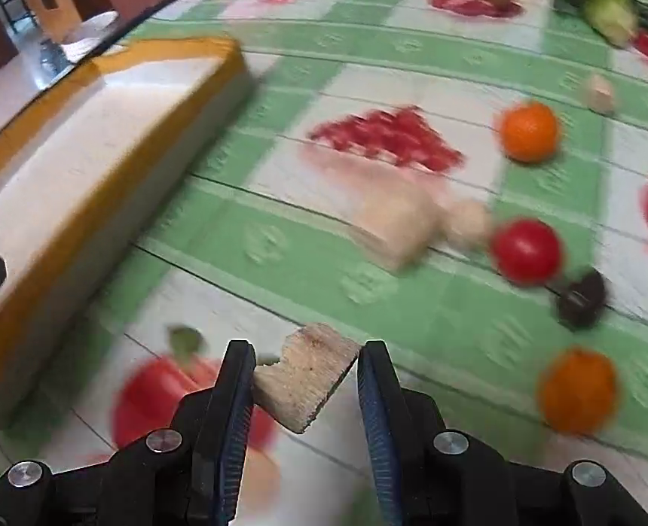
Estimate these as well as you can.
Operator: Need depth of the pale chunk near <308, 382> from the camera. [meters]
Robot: 0.111m
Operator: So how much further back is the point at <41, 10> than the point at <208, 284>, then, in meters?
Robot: 1.584m
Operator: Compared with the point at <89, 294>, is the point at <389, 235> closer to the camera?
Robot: yes
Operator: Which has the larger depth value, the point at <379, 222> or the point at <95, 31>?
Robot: the point at <95, 31>
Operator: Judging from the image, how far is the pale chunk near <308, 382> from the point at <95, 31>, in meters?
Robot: 2.100m
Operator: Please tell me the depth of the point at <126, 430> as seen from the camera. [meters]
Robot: 0.186m
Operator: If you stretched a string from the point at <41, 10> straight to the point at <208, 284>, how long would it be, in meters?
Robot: 2.492m
